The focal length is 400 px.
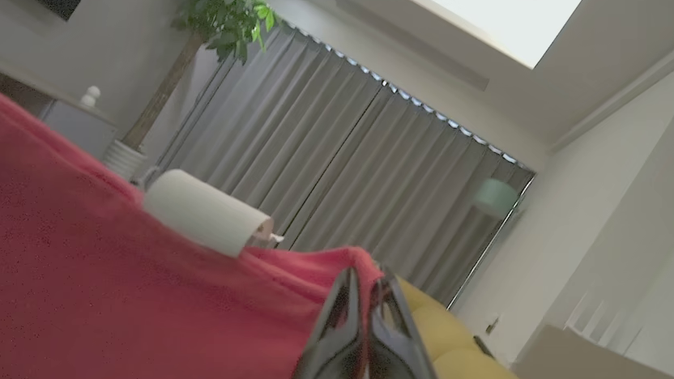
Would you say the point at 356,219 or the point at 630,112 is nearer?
the point at 630,112

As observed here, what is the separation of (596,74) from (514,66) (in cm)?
56.6

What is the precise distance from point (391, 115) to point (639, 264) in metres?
2.448

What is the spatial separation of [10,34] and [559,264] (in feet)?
9.577

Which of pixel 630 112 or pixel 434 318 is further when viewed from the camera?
pixel 630 112

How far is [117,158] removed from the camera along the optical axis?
294.6cm

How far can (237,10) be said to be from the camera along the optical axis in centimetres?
301.3

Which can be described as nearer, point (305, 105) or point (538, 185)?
point (538, 185)

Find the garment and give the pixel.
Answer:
(44, 287)

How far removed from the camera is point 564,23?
2180mm

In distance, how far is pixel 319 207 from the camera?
3478 mm

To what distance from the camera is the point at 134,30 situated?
2903 millimetres

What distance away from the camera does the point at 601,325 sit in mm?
1285

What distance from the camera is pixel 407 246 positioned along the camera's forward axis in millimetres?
3309

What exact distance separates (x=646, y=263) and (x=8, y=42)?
124.33 inches

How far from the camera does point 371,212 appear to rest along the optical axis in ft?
11.180

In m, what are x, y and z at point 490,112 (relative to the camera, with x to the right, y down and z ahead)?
(1.283, -0.634, 3.381)

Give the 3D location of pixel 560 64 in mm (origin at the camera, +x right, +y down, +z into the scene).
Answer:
(1353, -755, 2443)
